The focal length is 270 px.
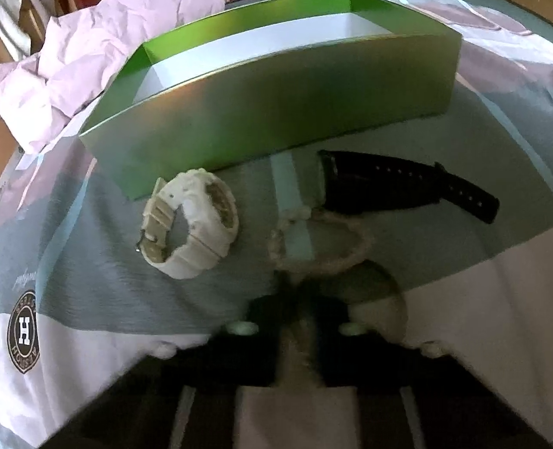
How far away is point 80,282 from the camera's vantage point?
15.3 centimetres

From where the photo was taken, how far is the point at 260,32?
0.260 meters

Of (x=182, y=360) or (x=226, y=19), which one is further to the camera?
(x=226, y=19)

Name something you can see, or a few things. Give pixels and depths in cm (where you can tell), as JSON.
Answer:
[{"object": "pale beaded bracelet", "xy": [322, 238]}, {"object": "green box", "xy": [279, 109], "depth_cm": 15.1}, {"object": "white watch", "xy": [192, 223], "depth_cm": 12.3}, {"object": "black watch", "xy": [404, 189], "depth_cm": 12.9}]

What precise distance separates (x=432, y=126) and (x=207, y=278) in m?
0.190

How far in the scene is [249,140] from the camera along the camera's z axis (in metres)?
0.166

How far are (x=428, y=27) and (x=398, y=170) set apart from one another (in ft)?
0.454

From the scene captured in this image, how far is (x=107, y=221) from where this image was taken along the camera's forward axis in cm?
18.0

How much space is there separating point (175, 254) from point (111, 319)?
7.2cm

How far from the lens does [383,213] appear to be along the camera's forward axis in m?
0.139

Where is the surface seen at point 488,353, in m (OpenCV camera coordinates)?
(0.100, 0.065, 0.086)

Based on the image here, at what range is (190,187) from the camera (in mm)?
128

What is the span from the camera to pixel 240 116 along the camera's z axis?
149 mm

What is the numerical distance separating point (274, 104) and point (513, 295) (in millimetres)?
177

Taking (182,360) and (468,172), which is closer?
(182,360)

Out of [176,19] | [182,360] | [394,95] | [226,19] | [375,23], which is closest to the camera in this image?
[182,360]

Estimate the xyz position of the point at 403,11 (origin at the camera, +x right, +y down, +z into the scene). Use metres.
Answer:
(0.111, -0.191, 0.160)

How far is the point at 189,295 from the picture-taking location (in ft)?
0.448
